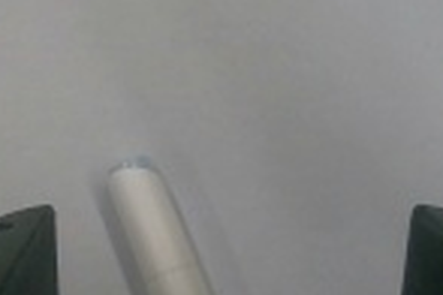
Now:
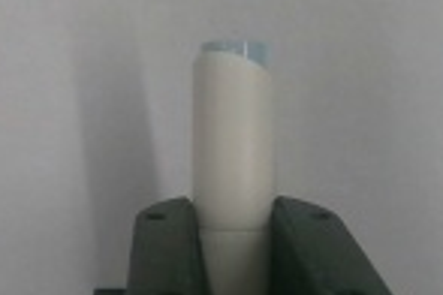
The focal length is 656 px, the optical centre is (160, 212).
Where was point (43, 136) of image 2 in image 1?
hidden
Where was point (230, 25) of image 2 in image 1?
[142, 102]
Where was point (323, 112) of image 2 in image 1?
[237, 143]
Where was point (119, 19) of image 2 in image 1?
[56, 126]
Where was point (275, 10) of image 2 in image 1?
[173, 79]
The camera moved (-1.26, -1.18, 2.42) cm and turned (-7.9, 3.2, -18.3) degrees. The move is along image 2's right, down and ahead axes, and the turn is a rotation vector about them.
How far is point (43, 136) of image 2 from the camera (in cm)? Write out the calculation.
Match in image 1: hidden, so can't triangulate
Estimated depth ~ 12.3 cm
